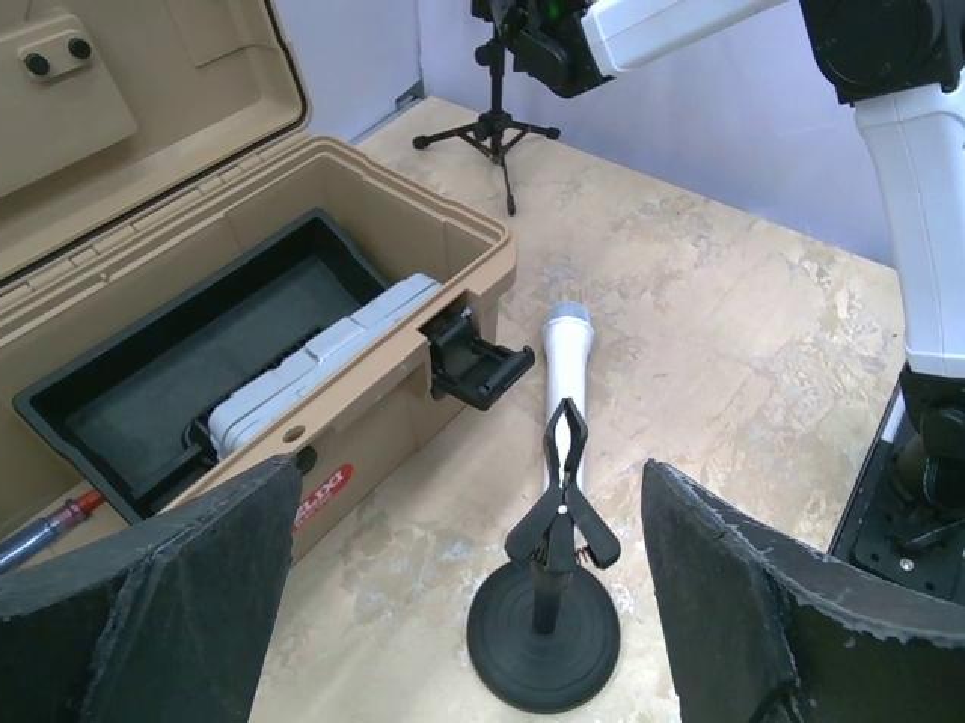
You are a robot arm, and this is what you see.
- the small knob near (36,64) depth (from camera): 41cm
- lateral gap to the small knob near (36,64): left 29cm
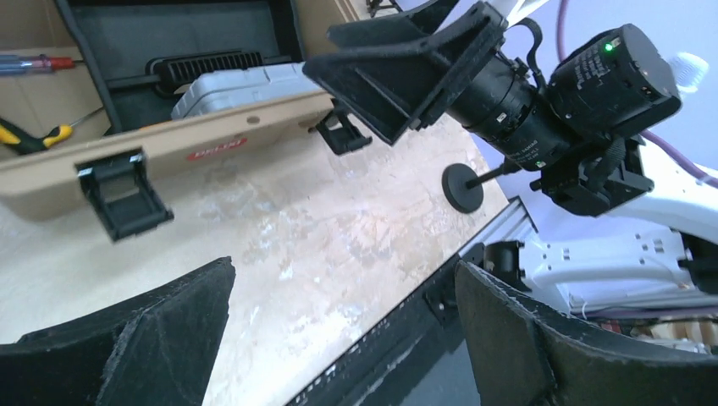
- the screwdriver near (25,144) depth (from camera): 39cm
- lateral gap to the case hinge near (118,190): left 21cm
